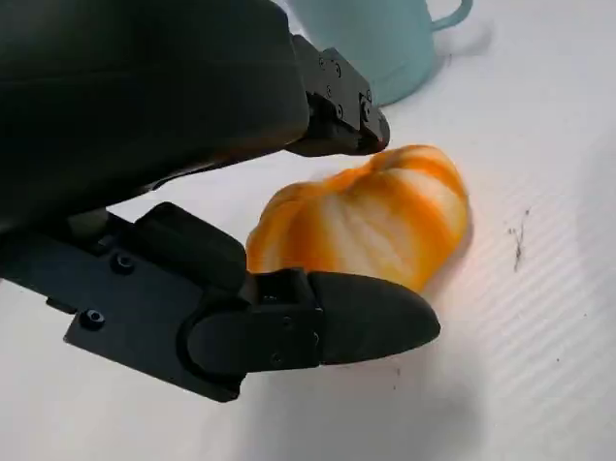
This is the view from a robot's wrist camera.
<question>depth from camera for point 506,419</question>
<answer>Approximately 12.0 cm.</answer>
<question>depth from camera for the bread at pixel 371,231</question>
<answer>Approximately 14.5 cm.</answer>
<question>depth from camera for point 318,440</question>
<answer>Approximately 14.6 cm.</answer>
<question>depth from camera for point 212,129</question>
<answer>Approximately 6.8 cm.</answer>
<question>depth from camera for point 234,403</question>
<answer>Approximately 17.7 cm.</answer>
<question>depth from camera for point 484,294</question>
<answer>Approximately 15.0 cm.</answer>
